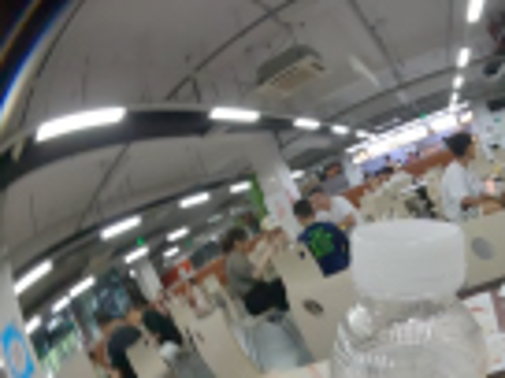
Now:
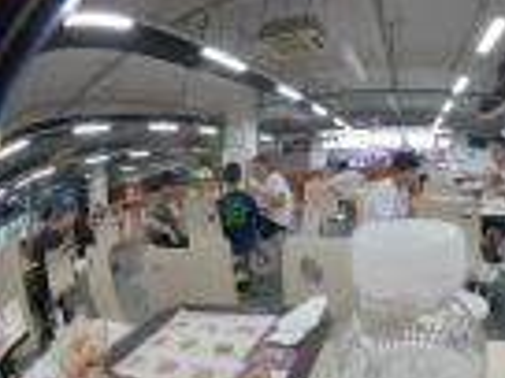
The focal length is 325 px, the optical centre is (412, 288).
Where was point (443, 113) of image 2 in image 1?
[456, 89]
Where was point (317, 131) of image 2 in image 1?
[344, 150]
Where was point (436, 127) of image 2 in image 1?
[453, 106]
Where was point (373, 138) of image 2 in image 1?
[398, 138]
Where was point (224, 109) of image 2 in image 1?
[248, 162]
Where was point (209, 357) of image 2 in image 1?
hidden
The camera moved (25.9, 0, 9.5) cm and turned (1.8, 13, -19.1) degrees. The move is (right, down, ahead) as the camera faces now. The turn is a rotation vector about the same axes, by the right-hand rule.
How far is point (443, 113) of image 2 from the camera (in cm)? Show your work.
In image 1: (456, 89)
Lens distortion: too large to triangulate
Depth ≈ 716.1 cm
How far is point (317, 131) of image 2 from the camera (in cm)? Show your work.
In image 1: (344, 150)
Lens distortion: too large to triangulate
Depth ≈ 722.8 cm
